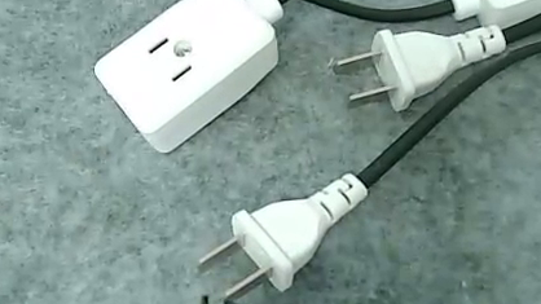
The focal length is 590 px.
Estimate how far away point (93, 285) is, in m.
0.150
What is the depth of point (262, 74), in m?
0.160
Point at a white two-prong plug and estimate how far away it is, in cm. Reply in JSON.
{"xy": [278, 239], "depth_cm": 14.2}
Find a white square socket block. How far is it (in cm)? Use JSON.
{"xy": [190, 61], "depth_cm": 15.0}
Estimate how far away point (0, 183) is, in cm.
15.7
